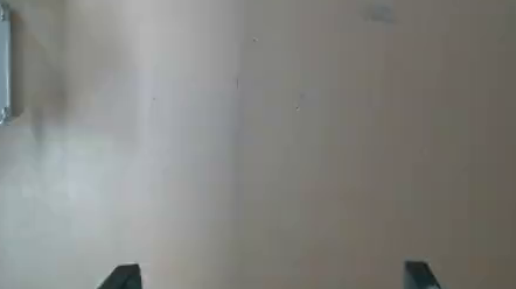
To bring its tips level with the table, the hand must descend 43.2 cm.
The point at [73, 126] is 0.0 cm above the table.
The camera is 57.6 cm above the table.
